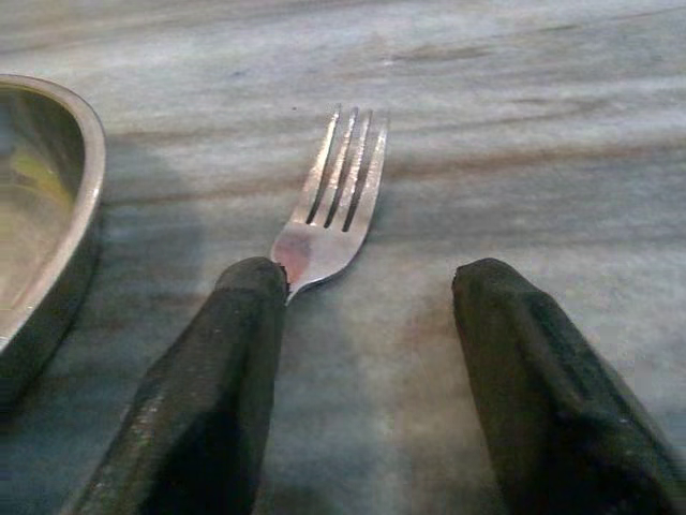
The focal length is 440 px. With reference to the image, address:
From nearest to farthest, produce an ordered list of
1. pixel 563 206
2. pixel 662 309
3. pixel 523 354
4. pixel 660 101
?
pixel 523 354 → pixel 662 309 → pixel 563 206 → pixel 660 101

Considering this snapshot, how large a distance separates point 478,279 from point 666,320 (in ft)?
0.125

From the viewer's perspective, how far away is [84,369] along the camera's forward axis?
0.314 feet

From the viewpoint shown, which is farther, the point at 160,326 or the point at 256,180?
the point at 256,180

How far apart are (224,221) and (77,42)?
6.52 inches

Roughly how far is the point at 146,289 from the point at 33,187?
0.172 feet

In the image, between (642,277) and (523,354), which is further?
(642,277)

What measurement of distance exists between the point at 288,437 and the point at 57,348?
0.060 metres

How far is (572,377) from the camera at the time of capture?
0.063m

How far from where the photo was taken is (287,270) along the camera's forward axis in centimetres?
10.8

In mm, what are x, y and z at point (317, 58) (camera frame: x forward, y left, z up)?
(179, 10, 79)

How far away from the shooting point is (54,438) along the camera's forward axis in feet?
0.285

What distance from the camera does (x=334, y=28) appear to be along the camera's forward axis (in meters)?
0.195

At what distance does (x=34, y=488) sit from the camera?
0.082 metres

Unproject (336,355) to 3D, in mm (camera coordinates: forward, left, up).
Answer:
(93, 2, -22)

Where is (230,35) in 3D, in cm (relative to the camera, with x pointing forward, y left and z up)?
(20.1, 5.2, 10.0)

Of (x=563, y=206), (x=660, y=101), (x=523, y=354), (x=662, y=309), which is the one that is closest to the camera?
(x=523, y=354)

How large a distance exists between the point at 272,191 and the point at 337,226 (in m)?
0.025

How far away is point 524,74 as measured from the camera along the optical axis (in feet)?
0.509

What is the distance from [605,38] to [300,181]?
0.132m

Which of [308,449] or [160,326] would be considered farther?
[160,326]

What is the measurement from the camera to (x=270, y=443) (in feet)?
0.269

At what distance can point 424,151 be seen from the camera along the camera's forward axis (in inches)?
5.24
